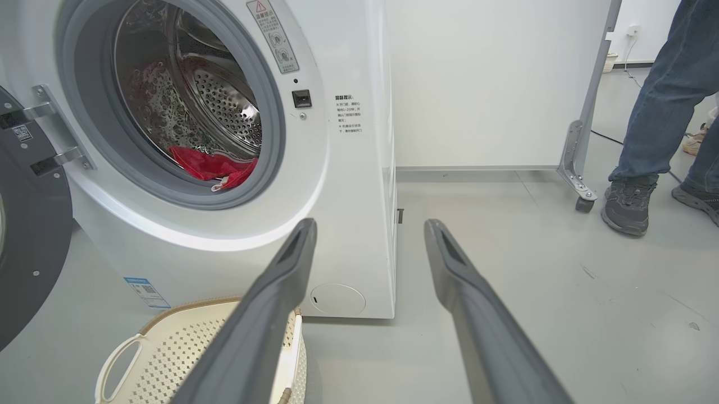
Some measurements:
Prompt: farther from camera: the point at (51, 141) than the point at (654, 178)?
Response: no

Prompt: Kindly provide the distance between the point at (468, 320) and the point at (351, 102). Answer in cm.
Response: 29.9 cm

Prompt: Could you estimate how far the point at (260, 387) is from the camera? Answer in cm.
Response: 6.0 cm

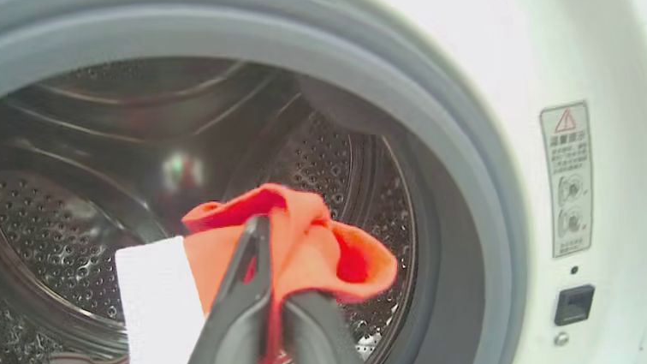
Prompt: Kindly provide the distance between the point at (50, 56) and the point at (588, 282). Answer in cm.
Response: 23.0 cm

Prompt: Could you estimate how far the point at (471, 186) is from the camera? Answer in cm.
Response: 16.5 cm

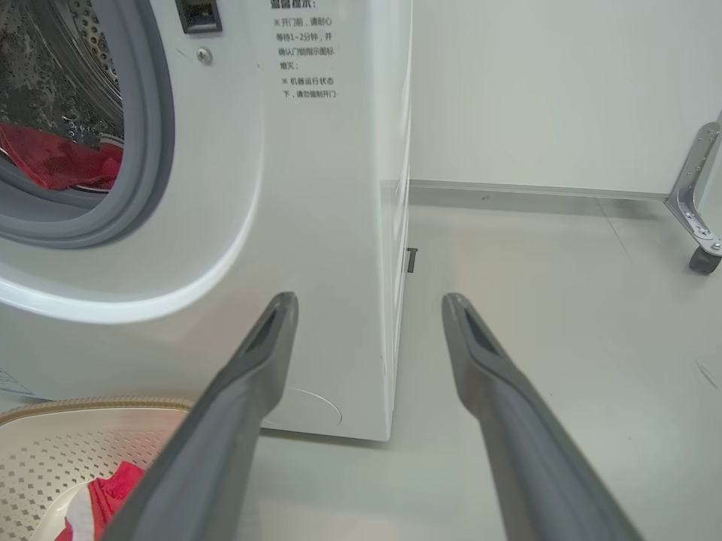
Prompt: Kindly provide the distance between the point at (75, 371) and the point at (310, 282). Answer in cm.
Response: 34.5 cm

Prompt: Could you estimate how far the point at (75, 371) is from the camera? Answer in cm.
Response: 41.4 cm

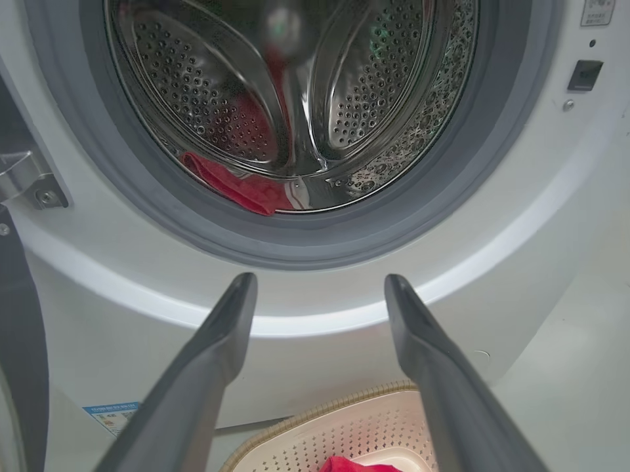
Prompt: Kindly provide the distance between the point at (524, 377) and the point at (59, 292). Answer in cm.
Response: 67.2 cm

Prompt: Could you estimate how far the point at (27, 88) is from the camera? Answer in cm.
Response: 18.0 cm

